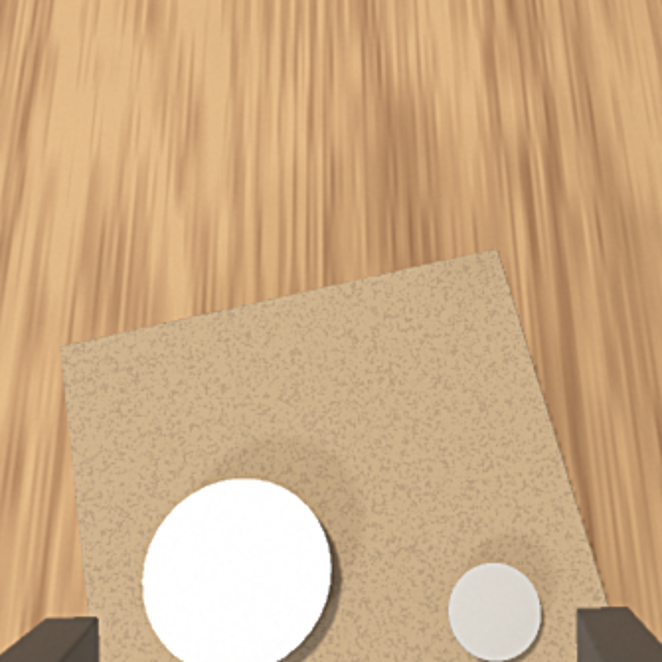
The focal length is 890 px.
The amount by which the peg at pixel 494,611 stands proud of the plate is 0.6 cm.
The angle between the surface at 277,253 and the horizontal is 0°.
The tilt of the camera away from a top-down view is 20°.
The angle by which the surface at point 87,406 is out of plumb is 90°.
